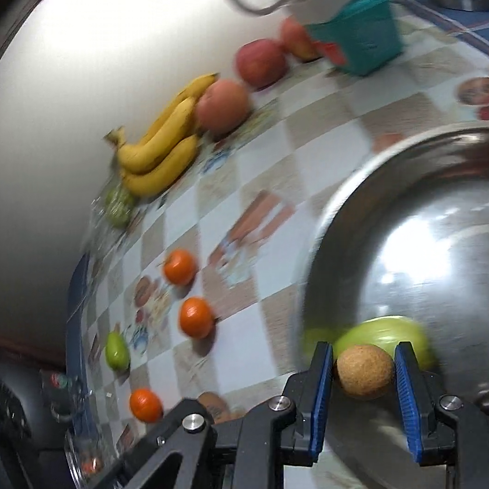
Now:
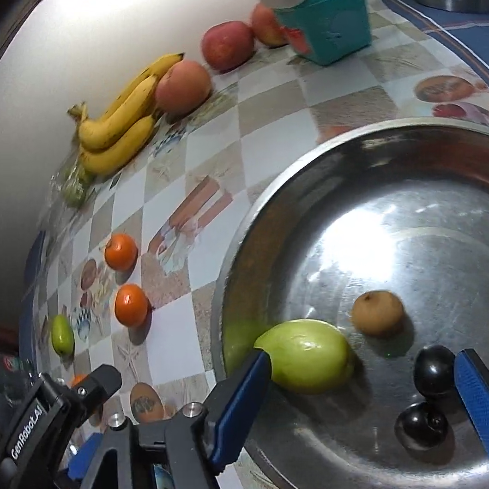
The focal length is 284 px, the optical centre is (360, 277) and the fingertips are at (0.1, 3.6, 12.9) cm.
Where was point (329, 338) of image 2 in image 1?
[409, 331]
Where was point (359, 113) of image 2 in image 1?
[408, 120]
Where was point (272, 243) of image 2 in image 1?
[343, 249]
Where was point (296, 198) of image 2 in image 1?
[362, 205]
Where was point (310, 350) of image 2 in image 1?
[392, 344]
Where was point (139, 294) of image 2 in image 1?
[203, 306]
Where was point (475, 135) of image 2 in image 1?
out of view
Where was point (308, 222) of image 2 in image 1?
[375, 227]
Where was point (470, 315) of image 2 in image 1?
out of view
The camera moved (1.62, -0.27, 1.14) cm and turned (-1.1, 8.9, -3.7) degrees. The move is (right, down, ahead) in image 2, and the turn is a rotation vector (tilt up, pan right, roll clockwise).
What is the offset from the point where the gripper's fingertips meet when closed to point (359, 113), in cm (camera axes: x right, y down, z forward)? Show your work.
Match in image 1: (408, 120)
Lens distortion: too large to triangulate
Depth by eye ≈ 19.9 cm
Right of the camera ≈ 0.0 cm
Down from the camera ≈ -13.1 cm
Offset = (right, down, depth) − fingertips = (0.0, -13.1, 19.9) − (0.1, 3.6, 12.9) = (-0.1, -16.7, 7.0) cm
Between the fingers? no
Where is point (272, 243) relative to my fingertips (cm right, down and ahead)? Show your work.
Match in image 1: (343, 249)
Lens distortion: too large to triangulate
Depth by eye ≈ 16.3 cm
Right of the camera ≈ -5.3 cm
Down from the camera ≈ -2.1 cm
Offset = (right, down, depth) − fingertips = (-5.3, -2.1, 16.3) − (0.1, 3.6, 12.9) = (-5.4, -5.7, 3.4) cm
Between the fingers? no
